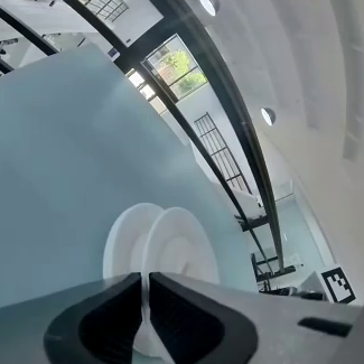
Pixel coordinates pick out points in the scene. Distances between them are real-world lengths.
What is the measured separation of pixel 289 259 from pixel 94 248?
6.35m

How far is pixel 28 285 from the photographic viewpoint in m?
0.06

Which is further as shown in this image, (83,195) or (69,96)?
(69,96)

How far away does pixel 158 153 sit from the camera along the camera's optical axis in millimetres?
327

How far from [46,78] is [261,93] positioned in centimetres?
673.4

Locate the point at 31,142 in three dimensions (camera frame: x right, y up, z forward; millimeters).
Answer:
(-114, 33, 98)

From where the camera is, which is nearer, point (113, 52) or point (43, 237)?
point (43, 237)

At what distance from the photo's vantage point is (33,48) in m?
1.97

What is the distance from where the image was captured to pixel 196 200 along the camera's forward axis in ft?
1.37

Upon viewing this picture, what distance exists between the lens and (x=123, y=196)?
0.18 m

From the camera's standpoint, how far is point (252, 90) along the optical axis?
5.68m

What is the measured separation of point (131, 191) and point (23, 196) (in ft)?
0.40

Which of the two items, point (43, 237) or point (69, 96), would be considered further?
point (69, 96)

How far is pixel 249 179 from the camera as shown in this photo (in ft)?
17.09

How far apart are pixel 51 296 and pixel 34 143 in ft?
0.37

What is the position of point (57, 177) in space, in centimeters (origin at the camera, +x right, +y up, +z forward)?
(-9.6, 0.5, 10.9)

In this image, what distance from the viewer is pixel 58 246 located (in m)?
0.09
